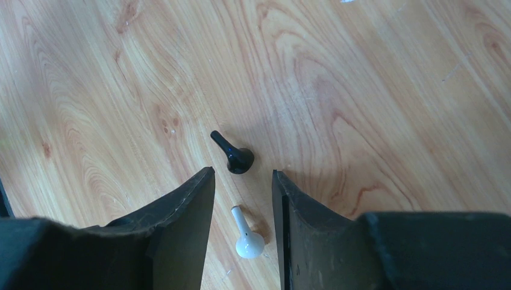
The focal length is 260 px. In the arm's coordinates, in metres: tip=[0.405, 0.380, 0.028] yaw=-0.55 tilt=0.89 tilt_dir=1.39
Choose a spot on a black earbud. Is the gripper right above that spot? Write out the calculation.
Black earbud: at (235, 156)
Where the gripper would land: (249, 172)
Offset right in the picture ≈ -0.006 m
Offset up in the picture ≈ 0.010 m
Picture right, in the arm's axes = (cos(yaw), sin(yaw)) = (cos(-0.55), sin(-0.55)) = (0.853, -0.523)
Picture up, in the arm's axes = (-sin(yaw), cos(yaw)) = (0.523, 0.853)
Move = offset right · picture right + offset up · picture up = -0.006 · (0.853, -0.523) + 0.010 · (0.523, 0.853) = (0.000, 0.012) m
Goal = tip + move = (0.405, 0.380) + (0.000, 0.012) = (0.405, 0.392) m
Distance to move = √(0.000² + 0.012²) = 0.012 m
Lined up (within 0.02 m)? 0.012 < 0.02, so yes
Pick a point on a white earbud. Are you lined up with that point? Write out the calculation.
White earbud: at (248, 241)
Where the gripper would land: (249, 172)
Offset right in the picture ≈ 0.003 m
Offset up in the picture ≈ -0.040 m
Picture right, in the arm's axes = (cos(yaw), sin(yaw)) = (cos(-0.55), sin(-0.55)) = (0.853, -0.523)
Picture up, in the arm's axes = (-sin(yaw), cos(yaw)) = (0.523, 0.853)
Move = offset right · picture right + offset up · picture up = 0.003 · (0.853, -0.523) + (-0.040) · (0.523, 0.853) = (-0.018, -0.036) m
Goal = tip + move = (0.405, 0.380) + (-0.018, -0.036) = (0.387, 0.344) m
Distance to move = √((-0.018)² + (-0.036)²) = 0.040 m
Lined up (within 0.02 m)? 0.040 ≥ 0.02, so no
